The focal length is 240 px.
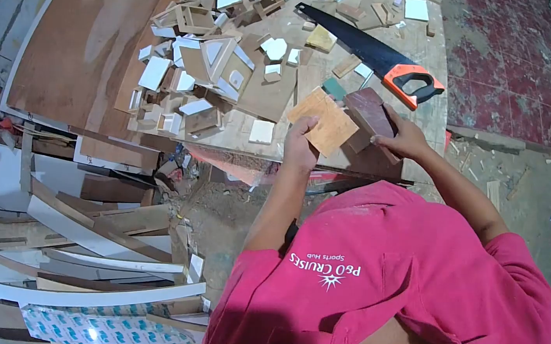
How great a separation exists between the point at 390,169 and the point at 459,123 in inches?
33.53

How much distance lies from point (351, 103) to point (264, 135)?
0.852ft

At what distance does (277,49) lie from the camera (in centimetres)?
63.4

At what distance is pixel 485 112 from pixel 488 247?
4.034 ft

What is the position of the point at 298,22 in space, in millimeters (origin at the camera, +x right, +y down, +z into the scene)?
(64, -491, 679)

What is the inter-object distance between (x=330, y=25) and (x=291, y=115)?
0.451 metres

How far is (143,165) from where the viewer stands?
5.100 ft

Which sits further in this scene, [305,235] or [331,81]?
[331,81]

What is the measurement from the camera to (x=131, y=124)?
2.886 ft

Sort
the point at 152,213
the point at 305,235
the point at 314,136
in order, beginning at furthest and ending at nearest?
1. the point at 152,213
2. the point at 314,136
3. the point at 305,235

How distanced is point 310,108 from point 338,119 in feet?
0.174

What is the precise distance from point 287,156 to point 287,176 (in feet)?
0.115

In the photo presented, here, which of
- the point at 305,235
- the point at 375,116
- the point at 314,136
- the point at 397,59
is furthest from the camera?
the point at 397,59

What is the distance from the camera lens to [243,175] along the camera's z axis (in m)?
0.783

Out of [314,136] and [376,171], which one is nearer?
[314,136]

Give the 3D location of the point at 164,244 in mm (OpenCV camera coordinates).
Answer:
(-812, 534, 1557)

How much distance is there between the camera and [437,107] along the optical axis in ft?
1.741

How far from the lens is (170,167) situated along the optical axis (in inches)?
65.24

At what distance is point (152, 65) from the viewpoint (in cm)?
73.5

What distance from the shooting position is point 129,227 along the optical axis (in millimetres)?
1350

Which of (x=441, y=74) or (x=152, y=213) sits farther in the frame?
(x=152, y=213)

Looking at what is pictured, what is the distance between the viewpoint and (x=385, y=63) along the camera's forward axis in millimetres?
582

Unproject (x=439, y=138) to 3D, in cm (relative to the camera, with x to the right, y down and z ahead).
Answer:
(43.8, -8.5, 52.9)
